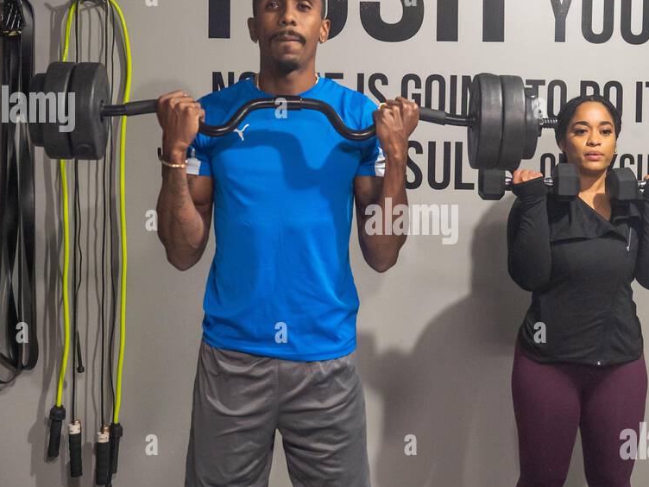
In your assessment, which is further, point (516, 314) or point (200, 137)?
point (516, 314)

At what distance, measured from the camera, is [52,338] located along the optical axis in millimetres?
3392

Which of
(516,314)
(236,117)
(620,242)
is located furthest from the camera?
(516,314)

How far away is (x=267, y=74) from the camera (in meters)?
2.52

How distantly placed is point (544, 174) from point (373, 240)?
91 cm

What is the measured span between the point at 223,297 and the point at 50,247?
115 centimetres

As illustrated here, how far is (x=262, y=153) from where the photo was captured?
243cm

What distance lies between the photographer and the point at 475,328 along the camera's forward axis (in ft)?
10.9

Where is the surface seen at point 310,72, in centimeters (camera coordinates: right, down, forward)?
(-4, -46, 252)

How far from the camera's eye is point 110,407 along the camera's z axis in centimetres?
337

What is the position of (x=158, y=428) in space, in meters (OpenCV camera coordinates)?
(-0.59, 0.66, 3.37)

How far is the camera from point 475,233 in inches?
131

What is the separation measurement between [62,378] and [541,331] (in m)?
1.68

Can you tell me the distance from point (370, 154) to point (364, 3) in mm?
998

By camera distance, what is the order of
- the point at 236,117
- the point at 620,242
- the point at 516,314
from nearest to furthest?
the point at 236,117 < the point at 620,242 < the point at 516,314

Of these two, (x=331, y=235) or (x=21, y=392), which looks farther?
(x=21, y=392)

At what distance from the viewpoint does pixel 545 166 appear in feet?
10.7

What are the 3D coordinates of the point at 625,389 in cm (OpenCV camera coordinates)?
(92, 45, 278)

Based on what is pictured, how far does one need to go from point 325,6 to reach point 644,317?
158cm

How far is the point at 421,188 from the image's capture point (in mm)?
3313

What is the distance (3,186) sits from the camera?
335 cm

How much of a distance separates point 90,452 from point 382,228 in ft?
5.19

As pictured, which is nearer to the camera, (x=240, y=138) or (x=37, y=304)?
(x=240, y=138)
